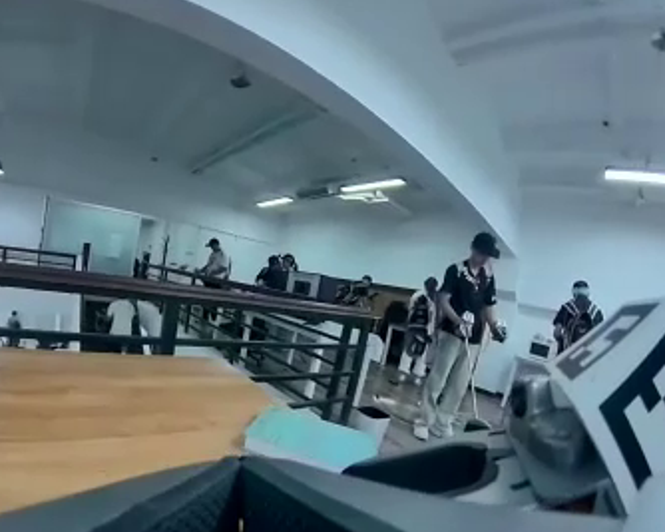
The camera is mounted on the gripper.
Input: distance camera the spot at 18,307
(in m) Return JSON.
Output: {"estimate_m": 3.048}
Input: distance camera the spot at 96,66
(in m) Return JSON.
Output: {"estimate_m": 2.653}
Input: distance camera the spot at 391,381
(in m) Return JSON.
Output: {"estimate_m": 3.924}
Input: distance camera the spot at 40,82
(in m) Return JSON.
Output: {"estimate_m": 2.592}
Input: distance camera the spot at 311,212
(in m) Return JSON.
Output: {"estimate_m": 5.980}
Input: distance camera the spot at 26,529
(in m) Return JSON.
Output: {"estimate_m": 0.027}
